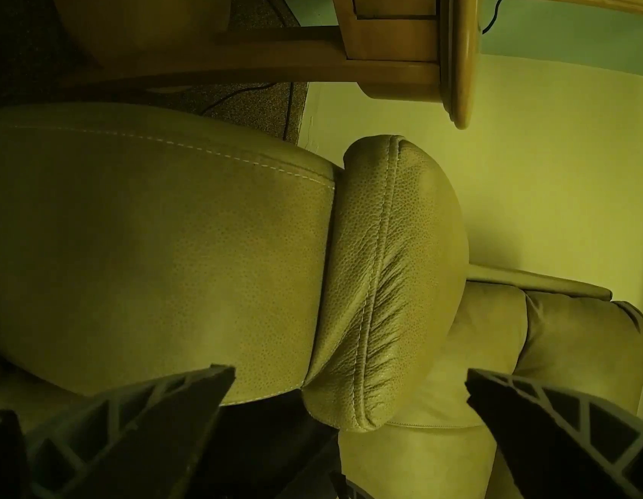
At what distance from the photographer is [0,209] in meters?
0.165

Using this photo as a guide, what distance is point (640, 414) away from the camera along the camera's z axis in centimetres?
90.8

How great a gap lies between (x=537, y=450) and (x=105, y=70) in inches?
26.56

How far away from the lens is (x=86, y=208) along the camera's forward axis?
0.519 feet

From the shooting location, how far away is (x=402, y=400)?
0.741 feet

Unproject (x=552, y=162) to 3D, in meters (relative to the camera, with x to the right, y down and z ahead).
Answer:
(0.728, -0.285, 1.092)

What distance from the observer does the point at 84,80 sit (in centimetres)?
54.3

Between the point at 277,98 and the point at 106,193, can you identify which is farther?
the point at 277,98

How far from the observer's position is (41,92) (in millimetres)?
529

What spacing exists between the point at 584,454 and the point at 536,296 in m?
0.706

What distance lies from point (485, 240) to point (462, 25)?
948 millimetres

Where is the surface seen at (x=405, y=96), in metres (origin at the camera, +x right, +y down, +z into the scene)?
(0.101, -0.188, 0.447)

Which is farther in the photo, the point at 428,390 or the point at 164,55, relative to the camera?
the point at 428,390

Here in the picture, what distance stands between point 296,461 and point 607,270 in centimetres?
115.7

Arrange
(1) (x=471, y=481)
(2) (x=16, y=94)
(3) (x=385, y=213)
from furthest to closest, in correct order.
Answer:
(1) (x=471, y=481) → (2) (x=16, y=94) → (3) (x=385, y=213)

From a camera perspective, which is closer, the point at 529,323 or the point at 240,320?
the point at 240,320

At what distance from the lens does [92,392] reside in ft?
0.540

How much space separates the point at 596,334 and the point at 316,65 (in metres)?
0.662

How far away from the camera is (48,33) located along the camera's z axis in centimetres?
50.8

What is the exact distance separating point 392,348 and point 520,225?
3.548 feet

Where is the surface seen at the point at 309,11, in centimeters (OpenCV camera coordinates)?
(-4.5, -78.4, 119.1)

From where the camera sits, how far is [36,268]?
160 mm

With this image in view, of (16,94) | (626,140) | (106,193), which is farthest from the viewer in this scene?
(626,140)
